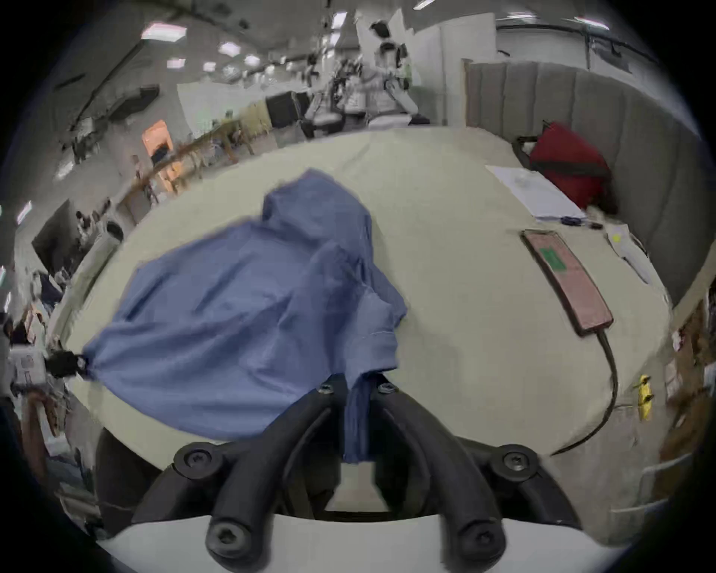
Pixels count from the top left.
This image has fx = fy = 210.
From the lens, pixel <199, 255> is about 0.27 m away.
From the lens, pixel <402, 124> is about 1.76 m away.
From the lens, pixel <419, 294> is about 0.20 m away.
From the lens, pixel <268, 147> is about 3.75 m away.
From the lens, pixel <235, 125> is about 1.31 m away.
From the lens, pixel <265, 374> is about 0.14 m away.
